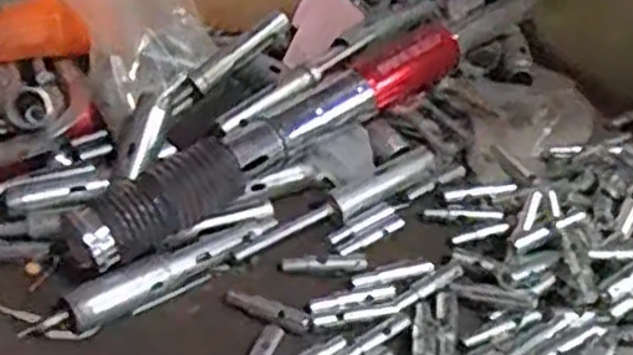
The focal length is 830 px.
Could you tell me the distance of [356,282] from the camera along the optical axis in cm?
50.0

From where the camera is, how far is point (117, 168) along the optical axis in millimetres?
532

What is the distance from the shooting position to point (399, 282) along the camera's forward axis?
50.1cm

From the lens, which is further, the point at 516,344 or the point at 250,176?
the point at 250,176

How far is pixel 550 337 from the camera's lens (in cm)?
45.9

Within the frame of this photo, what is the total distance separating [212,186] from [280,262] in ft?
0.205

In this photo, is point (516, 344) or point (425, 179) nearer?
point (516, 344)

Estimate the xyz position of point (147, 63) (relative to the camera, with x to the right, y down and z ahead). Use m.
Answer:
(-0.119, -0.080, 0.581)

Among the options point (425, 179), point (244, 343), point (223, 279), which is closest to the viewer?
point (244, 343)

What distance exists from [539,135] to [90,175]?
31.9 centimetres

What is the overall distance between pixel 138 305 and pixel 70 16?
0.650ft

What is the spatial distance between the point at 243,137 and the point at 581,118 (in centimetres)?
26.2

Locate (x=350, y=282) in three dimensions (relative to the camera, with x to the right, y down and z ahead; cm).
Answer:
(2.0, 6.3, 50.2)

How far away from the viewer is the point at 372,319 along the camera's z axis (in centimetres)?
47.7

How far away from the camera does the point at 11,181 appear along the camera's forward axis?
53.0 cm

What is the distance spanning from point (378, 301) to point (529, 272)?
0.088 meters

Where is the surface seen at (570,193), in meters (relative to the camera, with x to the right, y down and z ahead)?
(0.165, 0.010, 0.548)

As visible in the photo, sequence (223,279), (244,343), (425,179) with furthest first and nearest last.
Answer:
(425,179), (223,279), (244,343)

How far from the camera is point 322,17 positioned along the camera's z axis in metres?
0.621

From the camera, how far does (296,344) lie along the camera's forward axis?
46.0 centimetres

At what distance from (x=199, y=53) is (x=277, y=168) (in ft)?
0.376

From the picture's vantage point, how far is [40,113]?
0.500 meters
